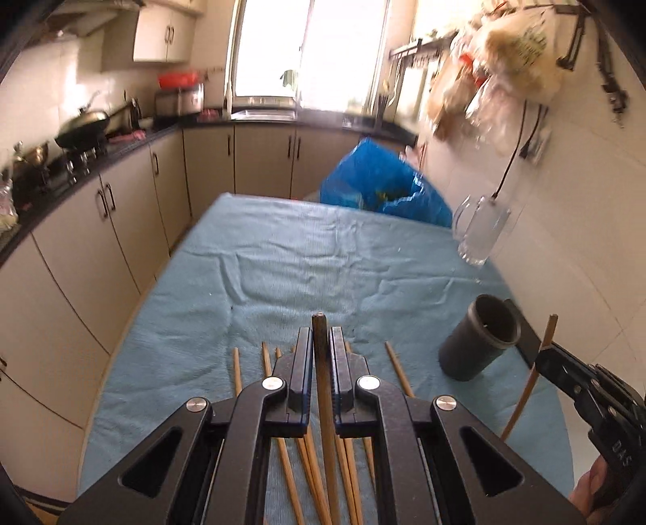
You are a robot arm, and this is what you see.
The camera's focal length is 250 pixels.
### Of the spot at pixel x=335, y=302 and the spot at pixel x=207, y=158, which one is farther from the camera?
The spot at pixel x=207, y=158.

### From where this photo was taken, how far away is the spot at pixel x=348, y=69 in millimetres?
1464 mm.

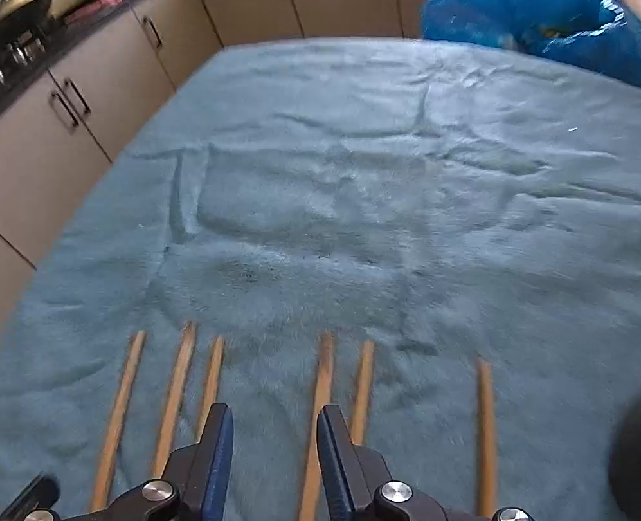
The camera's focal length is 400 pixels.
### Of the spot at pixel x=434, y=193 and the spot at pixel x=535, y=351, which one is farther from the camera?
The spot at pixel x=434, y=193.

### From where this photo was taken, how far away is the spot at pixel x=405, y=370 in millimetres?
187 mm.

